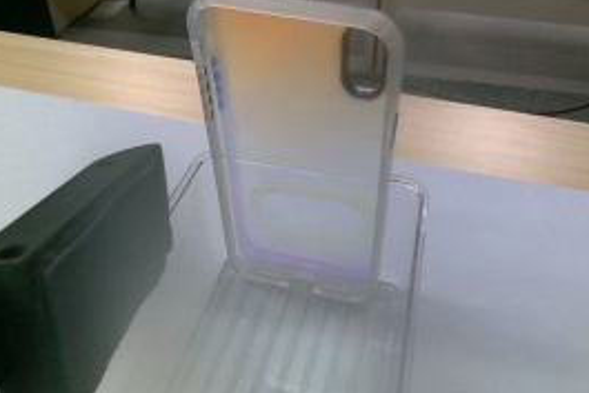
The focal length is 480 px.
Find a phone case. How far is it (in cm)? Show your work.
Position in the image: (301, 103)
Edges: (209, 134), (390, 155)
Size in the image = sqrt((390 - 209)**2 + (155 - 134)**2) = 182 px
Real size ~ 7.3 cm
Distance = focal length * real size / size in the image = 480 * 7.3 / 182 = 19.3 cm
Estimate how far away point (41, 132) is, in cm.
32.2
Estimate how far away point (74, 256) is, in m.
0.06
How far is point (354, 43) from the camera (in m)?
0.15
